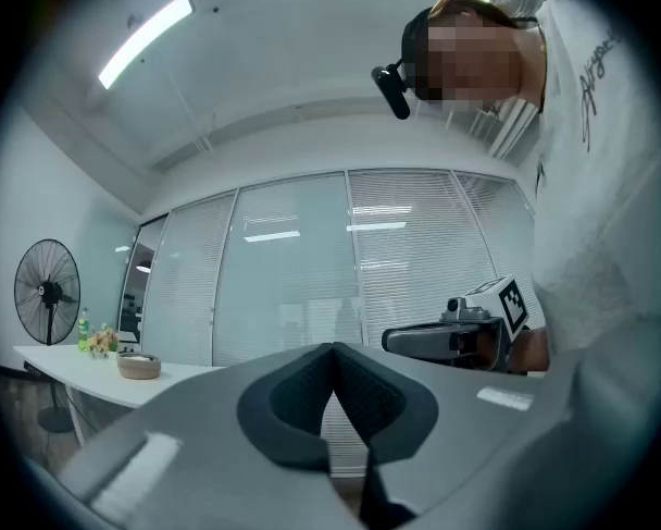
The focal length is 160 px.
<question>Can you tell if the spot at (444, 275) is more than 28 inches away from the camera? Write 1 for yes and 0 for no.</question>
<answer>1</answer>
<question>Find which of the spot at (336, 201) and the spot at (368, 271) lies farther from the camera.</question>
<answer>spot at (336, 201)</answer>
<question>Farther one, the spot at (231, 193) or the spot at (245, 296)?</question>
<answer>spot at (231, 193)</answer>
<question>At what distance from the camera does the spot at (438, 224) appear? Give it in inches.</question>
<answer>46.5</answer>
